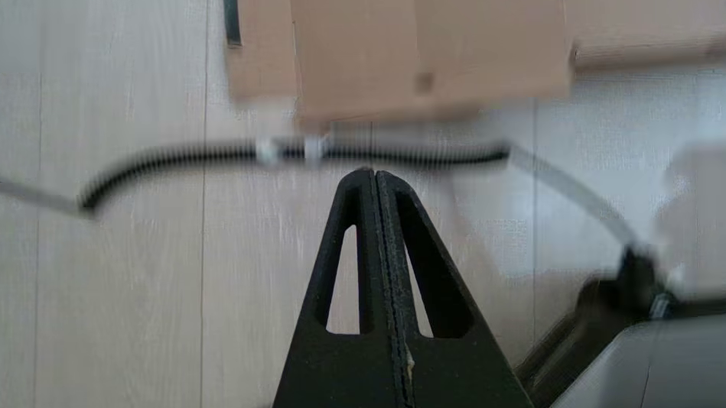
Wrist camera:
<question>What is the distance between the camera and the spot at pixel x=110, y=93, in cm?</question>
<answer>Approx. 61 centimetres.</answer>
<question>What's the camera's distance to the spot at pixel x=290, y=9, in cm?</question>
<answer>Approx. 62 centimetres.</answer>
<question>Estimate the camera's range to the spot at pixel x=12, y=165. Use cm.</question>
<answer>Approx. 60 centimetres.</answer>
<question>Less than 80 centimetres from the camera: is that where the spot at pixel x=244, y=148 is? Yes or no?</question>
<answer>Yes.</answer>
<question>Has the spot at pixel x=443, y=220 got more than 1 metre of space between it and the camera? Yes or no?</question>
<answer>No.</answer>
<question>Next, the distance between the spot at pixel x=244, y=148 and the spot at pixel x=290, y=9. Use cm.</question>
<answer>Approx. 18 centimetres.</answer>
